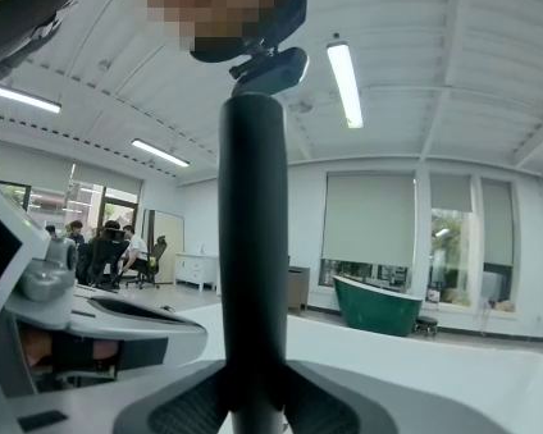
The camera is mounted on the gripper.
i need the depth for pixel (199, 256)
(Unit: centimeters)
378

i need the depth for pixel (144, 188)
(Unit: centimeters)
418

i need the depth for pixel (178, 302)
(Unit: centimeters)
263

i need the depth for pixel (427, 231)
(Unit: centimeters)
261

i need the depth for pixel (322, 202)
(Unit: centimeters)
349

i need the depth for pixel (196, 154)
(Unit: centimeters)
356

